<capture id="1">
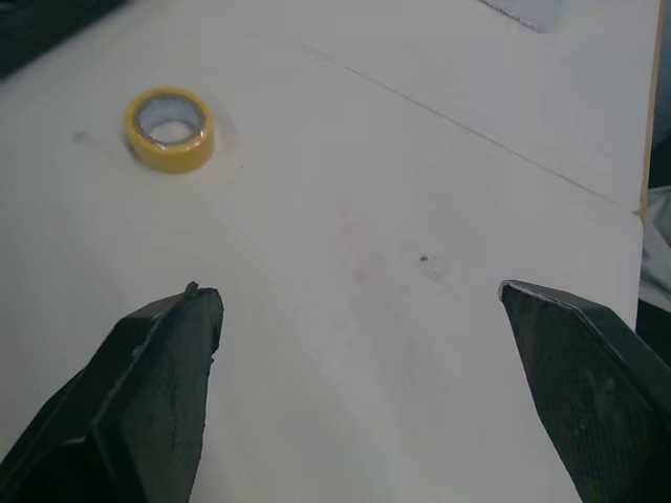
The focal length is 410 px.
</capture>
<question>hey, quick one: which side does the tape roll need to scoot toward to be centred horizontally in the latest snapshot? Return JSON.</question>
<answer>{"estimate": "right"}</answer>
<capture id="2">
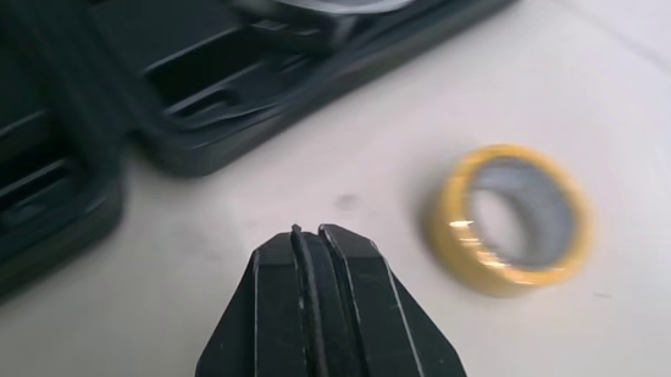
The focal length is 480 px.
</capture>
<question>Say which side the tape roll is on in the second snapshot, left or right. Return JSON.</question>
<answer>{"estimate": "right"}</answer>
